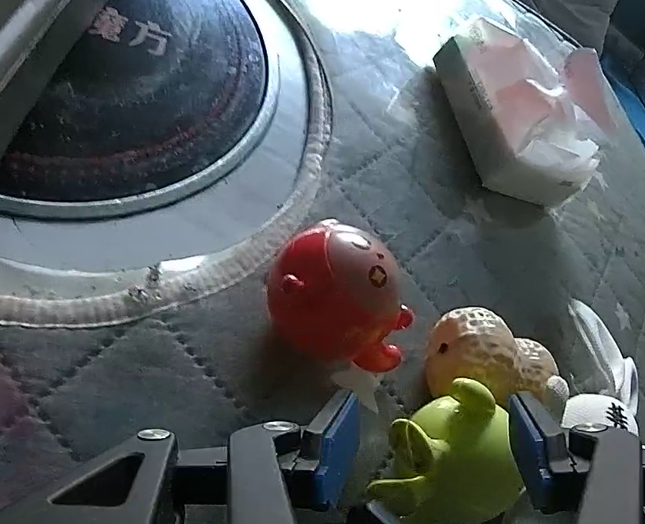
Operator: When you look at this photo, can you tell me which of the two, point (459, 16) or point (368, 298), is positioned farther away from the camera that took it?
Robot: Point (459, 16)
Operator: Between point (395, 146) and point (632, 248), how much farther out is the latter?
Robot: 11.5 cm
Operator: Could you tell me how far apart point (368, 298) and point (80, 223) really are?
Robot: 11.0 cm
